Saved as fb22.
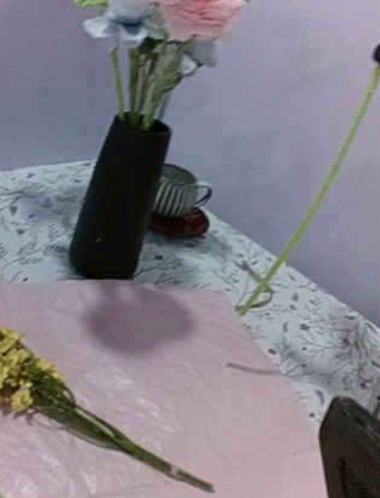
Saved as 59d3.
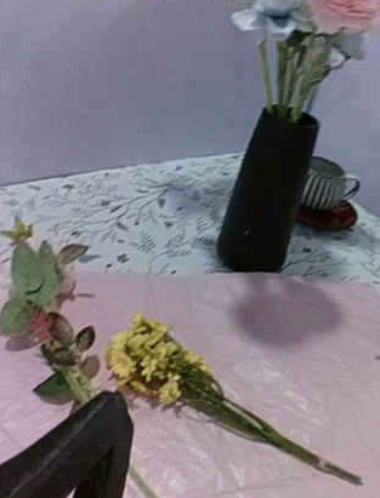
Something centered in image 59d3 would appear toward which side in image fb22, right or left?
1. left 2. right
1
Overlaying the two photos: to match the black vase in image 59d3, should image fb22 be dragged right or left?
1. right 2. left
1
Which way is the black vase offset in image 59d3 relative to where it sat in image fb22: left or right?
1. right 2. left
1
